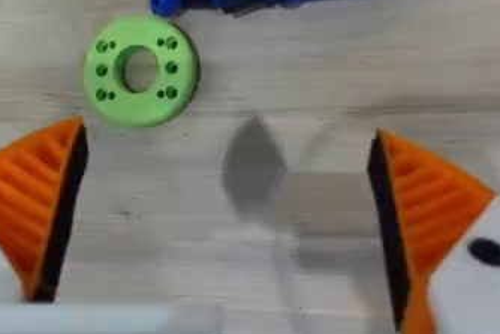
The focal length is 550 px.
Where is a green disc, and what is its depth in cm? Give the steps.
Pixel: (145, 108)
Endpoints: (84, 71), (196, 71)
Apparent size = 196 - 84 = 112 px
Real size ≈ 9.1 cm
Depth = focal length × real size / apparent size = 550 × 9.1 / 112 = 44.7 cm
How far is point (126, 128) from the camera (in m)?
0.45
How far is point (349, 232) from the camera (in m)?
0.40
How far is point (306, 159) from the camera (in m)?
0.41
